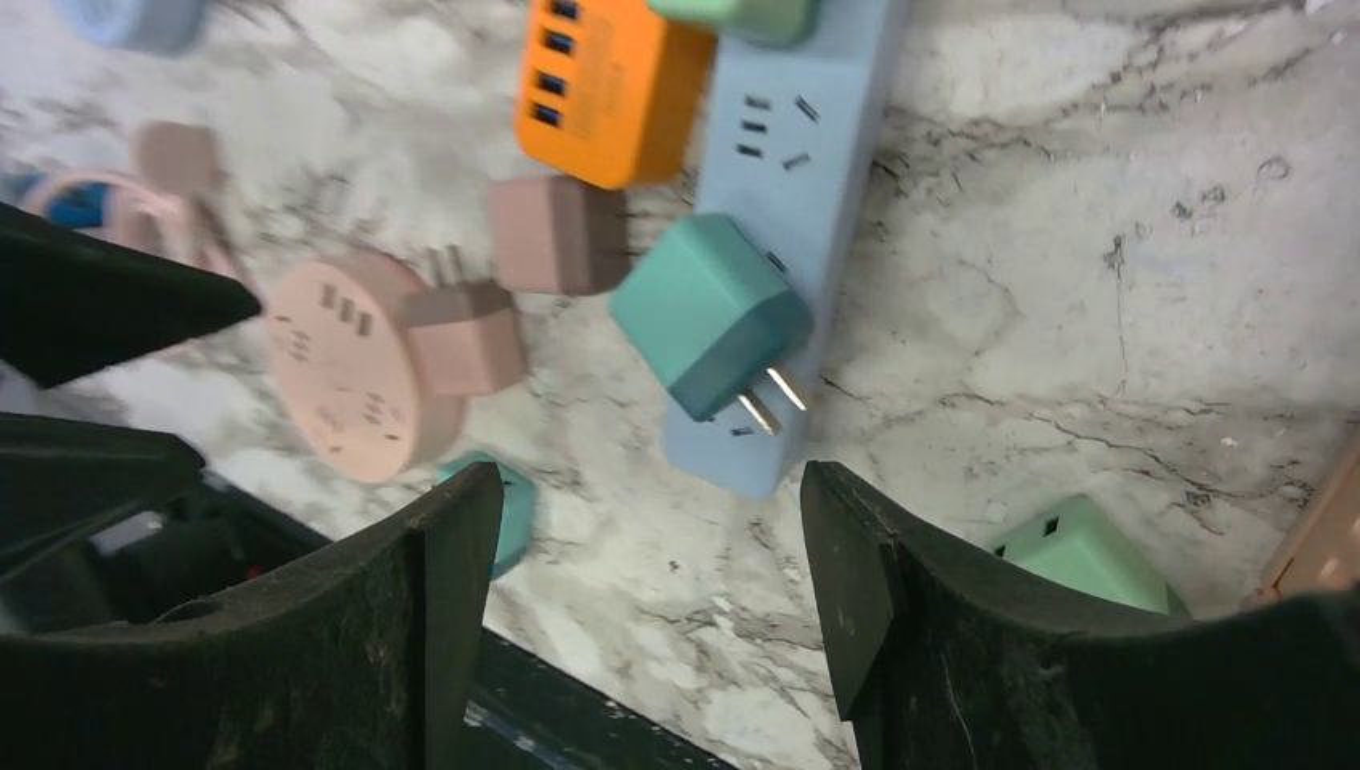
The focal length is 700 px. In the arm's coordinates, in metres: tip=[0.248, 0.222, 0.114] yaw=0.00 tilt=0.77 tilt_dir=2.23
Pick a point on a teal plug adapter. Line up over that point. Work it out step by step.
Teal plug adapter: pixel (711, 313)
Spot straight below the gripper: (767, 399)
Error right in the image ≈ -0.011 m
Error up in the image ≈ 0.026 m
Image right, in the arm's axes = (cos(yaw), sin(yaw)) = (cos(0.00), sin(0.00)) = (1.000, 0.000)
Image up, in the arm's axes = (-sin(yaw), cos(yaw)) = (0.000, 1.000)
Move = error right · image right + error up · image up = -0.011 · (1.000, 0.000) + 0.026 · (0.000, 1.000) = (-0.011, 0.026) m
Target = tip + move = (0.248, 0.222) + (-0.011, 0.026) = (0.237, 0.248) m
Length of the move = √((-0.011)² + 0.026²) = 0.028 m
Lined up before the move (within 0.02 m)? 0.028 ≥ 0.02, so no
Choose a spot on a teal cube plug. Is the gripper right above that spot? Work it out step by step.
Teal cube plug: pixel (522, 493)
Spot straight below the gripper: (767, 399)
Error right in the image ≈ -0.133 m
Error up in the image ≈ -0.076 m
Image right, in the arm's axes = (cos(yaw), sin(yaw)) = (cos(0.00), sin(0.00)) = (1.000, 0.000)
Image up, in the arm's axes = (-sin(yaw), cos(yaw)) = (0.000, 1.000)
Move = error right · image right + error up · image up = -0.133 · (1.000, 0.000) + (-0.076) · (0.000, 1.000) = (-0.133, -0.076) m
Target = tip + move = (0.248, 0.222) + (-0.133, -0.076) = (0.115, 0.146) m
Length of the move = √((-0.133)² + (-0.076)²) = 0.153 m
Lined up (within 0.02 m)? 0.153 ≥ 0.02, so no
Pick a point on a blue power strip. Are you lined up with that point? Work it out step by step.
Blue power strip: pixel (801, 97)
Spot straight below the gripper: (767, 399)
Error right in the image ≈ 0.003 m
Error up in the image ≈ 0.081 m
Image right, in the arm's axes = (cos(yaw), sin(yaw)) = (cos(0.00), sin(0.00)) = (1.000, 0.000)
Image up, in the arm's axes = (-sin(yaw), cos(yaw)) = (0.000, 1.000)
Move = error right · image right + error up · image up = 0.003 · (1.000, 0.000) + 0.081 · (0.000, 1.000) = (0.003, 0.081) m
Target = tip + move = (0.248, 0.222) + (0.003, 0.081) = (0.251, 0.303) m
Length of the move = √(0.003² + 0.081²) = 0.081 m
Lined up (within 0.02 m)? 0.081 ≥ 0.02, so no
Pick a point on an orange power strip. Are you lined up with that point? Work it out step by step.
Orange power strip: pixel (616, 63)
Spot straight below the gripper: (767, 399)
Error right in the image ≈ -0.054 m
Error up in the image ≈ 0.093 m
Image right, in the arm's axes = (cos(yaw), sin(yaw)) = (cos(0.00), sin(0.00)) = (1.000, 0.000)
Image up, in the arm's axes = (-sin(yaw), cos(yaw)) = (0.000, 1.000)
Move = error right · image right + error up · image up = -0.054 · (1.000, 0.000) + 0.093 · (0.000, 1.000) = (-0.054, 0.093) m
Target = tip + move = (0.248, 0.222) + (-0.054, 0.093) = (0.194, 0.315) m
Length of the move = √((-0.054)² + 0.093²) = 0.108 m
Lined up (within 0.02 m)? 0.108 ≥ 0.02, so no
